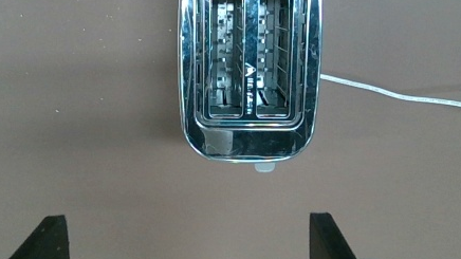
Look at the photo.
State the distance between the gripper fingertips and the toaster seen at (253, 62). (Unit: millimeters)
289 mm

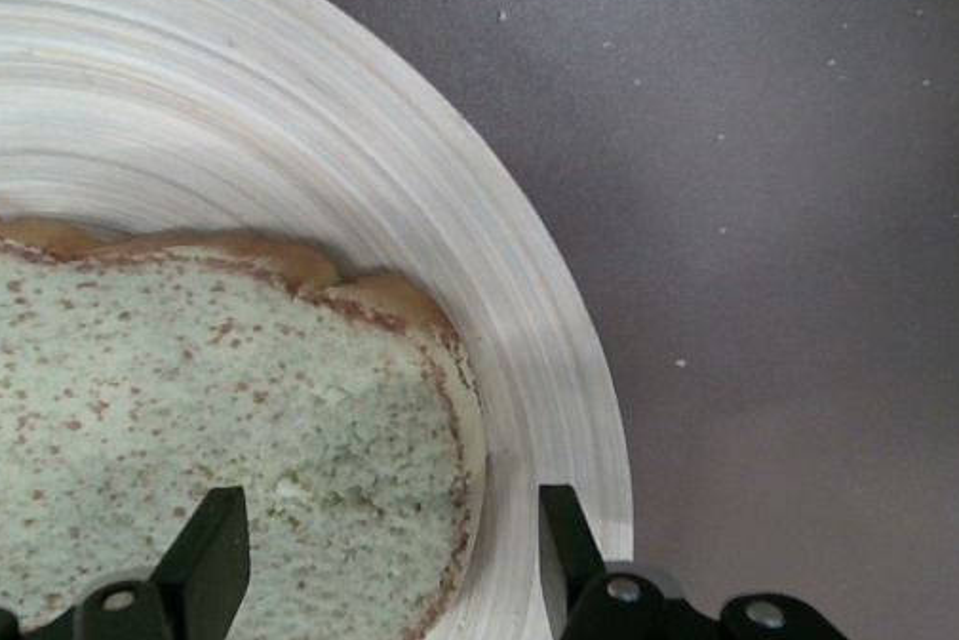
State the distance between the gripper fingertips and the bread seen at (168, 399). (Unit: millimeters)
60 mm

